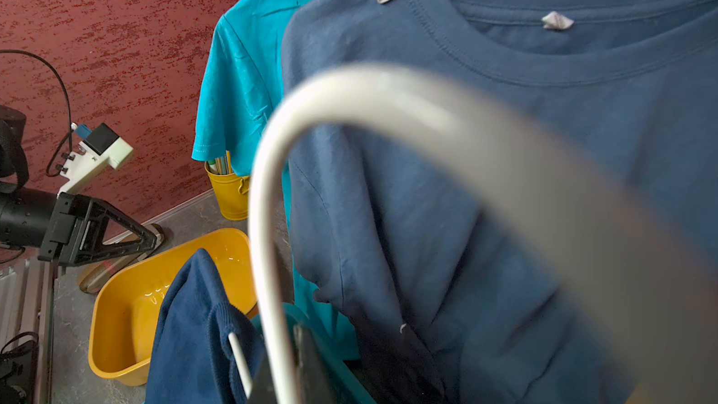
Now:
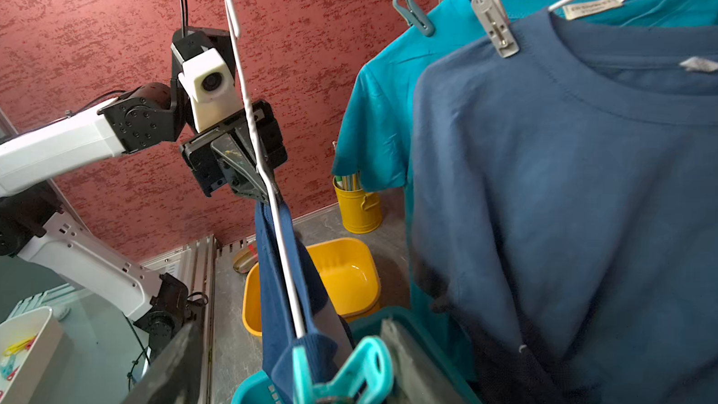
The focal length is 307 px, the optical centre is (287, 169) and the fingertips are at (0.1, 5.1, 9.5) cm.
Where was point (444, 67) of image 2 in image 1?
[315, 14]
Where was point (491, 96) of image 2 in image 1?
[368, 54]
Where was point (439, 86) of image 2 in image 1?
[310, 40]
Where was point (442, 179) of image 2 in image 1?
[319, 158]
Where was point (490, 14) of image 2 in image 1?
out of view
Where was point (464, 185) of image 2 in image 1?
[342, 164]
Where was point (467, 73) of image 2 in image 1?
[341, 22]
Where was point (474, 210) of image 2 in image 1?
[354, 192]
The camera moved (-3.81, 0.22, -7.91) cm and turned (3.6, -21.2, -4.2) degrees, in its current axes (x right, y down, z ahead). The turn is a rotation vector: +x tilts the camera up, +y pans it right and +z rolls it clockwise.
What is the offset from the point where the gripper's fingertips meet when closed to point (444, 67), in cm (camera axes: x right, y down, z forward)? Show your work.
In image 1: (315, 14)
Lens distortion: small
With the camera's turn undone = (315, 14) rotated by (-3.6, 21.2, 4.2) degrees = (449, 28)
Shift in y = 28 - 67 = -39 px
Pixels from centre = 28 - 169 = -141 px
Depth = (focal length × move down - pixels from centre × move ahead) / shift = (307 × 0.22 - (-141) × (-7.91)) / (-39) = (67.54 - 1115.31) / (-39) = -1047.77 / (-39) = 26.9 cm
Right of the camera ≈ 13.8 cm
Down from the camera ≈ -8.3 cm
Offset = (right, down, depth) - fingertips = (13.8, -8.3, 26.9) - (0.1, 5.1, 9.5) = (13.7, -13.4, 17.4) cm
If I closed now, would that point be between the fingertips? no
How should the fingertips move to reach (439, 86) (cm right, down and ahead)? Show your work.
In image 1: (310, 40)
Lens distortion: small
With the camera's turn undone = (310, 40) rotated by (-3.6, 21.2, 4.2) degrees = (441, 56)
Shift in y = 56 - 86 = -30 px
Pixels from centre = 56 - 169 = -113 px
Depth = (focal length × move down - pixels from centre × move ahead) / shift = (307 × 0.22 - (-113) × (-7.91)) / (-30) = (67.54 - 893.83) / (-30) = -826.29 / (-30) = 27.5 cm
Right of the camera ≈ 13.6 cm
Down from the camera ≈ -6.9 cm
Offset = (right, down, depth) - fingertips = (13.6, -6.9, 27.5) - (0.1, 5.1, 9.5) = (13.5, -12.0, 18.0) cm
If I closed now, would that point be between the fingertips? no
